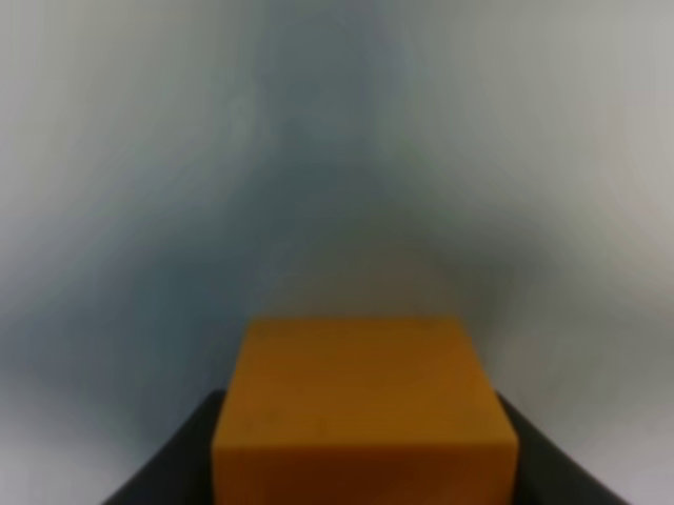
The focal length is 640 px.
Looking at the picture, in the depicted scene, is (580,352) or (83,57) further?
(580,352)

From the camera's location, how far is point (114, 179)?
115 mm

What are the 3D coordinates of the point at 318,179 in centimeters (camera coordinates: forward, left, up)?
(11.6, 0.3, 1.3)

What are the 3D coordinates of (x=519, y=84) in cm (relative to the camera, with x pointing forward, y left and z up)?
(11.1, -3.2, 2.8)

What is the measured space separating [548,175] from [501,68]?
0.021 m

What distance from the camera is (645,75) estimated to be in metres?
0.111

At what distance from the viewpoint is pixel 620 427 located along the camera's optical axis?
135mm

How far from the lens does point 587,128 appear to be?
0.114 meters

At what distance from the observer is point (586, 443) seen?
0.136 m

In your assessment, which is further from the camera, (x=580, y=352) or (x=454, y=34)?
(x=580, y=352)

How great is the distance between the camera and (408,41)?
0.109 m

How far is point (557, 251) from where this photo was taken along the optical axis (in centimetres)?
12.2

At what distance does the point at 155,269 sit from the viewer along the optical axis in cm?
12.1

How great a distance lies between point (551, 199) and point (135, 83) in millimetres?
77

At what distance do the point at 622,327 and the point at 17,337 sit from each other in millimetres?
118

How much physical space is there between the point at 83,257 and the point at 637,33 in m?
0.105
